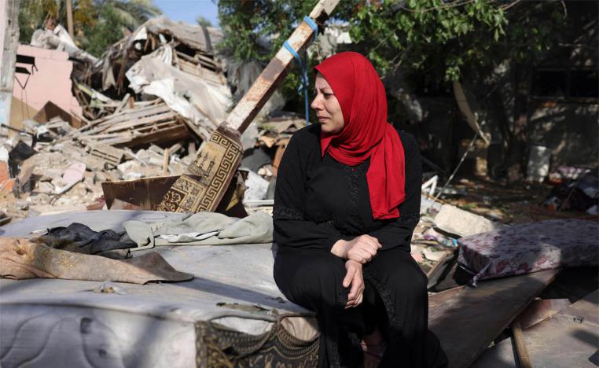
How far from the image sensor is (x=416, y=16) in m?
6.60

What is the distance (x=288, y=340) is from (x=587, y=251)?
2.92m

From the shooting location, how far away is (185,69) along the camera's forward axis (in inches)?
575

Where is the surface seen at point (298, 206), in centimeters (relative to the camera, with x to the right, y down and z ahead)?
(-1, 11, 268)

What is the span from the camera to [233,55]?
14.6 metres

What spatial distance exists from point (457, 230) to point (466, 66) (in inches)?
174

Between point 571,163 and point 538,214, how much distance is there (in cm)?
391

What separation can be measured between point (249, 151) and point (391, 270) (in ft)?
24.8

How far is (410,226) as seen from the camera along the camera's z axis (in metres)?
2.68

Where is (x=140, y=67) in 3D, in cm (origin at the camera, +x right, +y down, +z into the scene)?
(-394, -289, 1336)

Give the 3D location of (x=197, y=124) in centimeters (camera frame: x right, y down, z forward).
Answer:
(-201, -117, 1065)

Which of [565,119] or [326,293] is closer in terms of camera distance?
[326,293]

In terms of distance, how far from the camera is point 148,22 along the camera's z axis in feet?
47.4

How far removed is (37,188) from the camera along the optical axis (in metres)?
8.29

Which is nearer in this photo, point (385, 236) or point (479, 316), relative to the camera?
point (385, 236)

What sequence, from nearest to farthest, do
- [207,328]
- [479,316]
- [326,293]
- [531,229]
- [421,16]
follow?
[207,328] < [326,293] < [479,316] < [531,229] < [421,16]

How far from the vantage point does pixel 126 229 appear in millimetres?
3297

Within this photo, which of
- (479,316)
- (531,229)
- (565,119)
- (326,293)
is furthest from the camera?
(565,119)

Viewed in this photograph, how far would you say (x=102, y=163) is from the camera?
30.8ft

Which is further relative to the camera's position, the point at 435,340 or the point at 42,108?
the point at 42,108

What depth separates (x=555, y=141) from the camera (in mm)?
11367

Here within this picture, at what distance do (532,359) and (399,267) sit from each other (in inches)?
43.7

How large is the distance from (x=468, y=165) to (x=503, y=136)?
3.18ft
